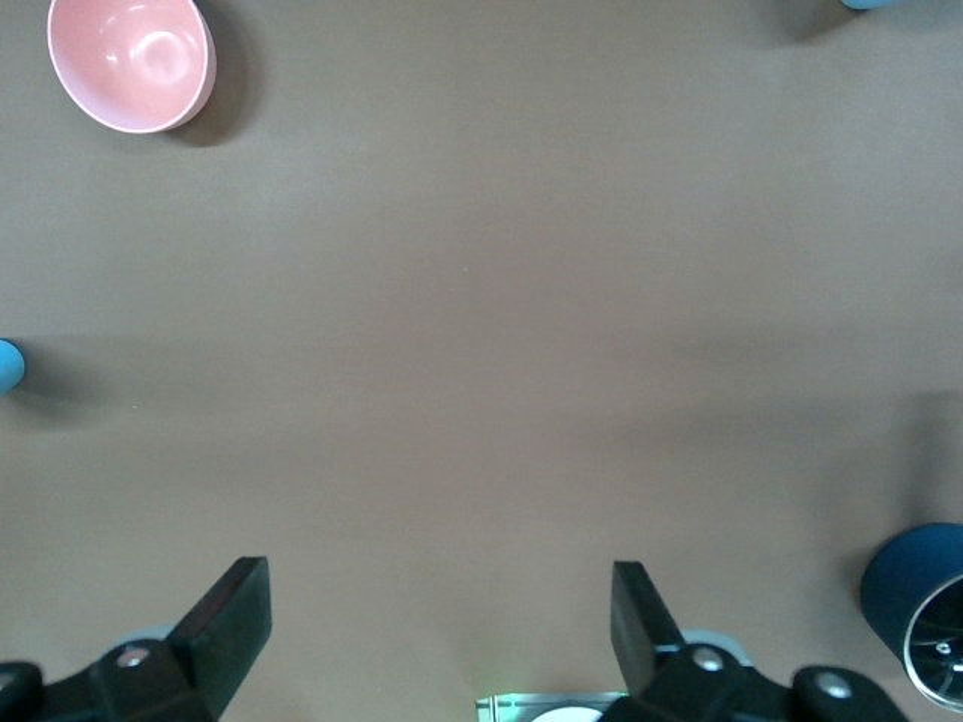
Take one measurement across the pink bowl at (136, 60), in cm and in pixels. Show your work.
Real span ≈ 13.7 cm
Edges: (54, 66), (215, 66)
Apparent span = 215 − 54 = 161 px
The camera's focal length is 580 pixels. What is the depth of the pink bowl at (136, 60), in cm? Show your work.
Distance = focal length × real span / apparent span = 580 × 13.7 / 161 = 49.4 cm
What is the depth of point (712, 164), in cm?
54.0
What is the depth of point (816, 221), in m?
0.549
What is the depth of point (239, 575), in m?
0.136
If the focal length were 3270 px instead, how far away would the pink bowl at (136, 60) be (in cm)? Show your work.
Distance = focal length × real span / apparent span = 3270 × 13.7 / 161 = 278.3 cm
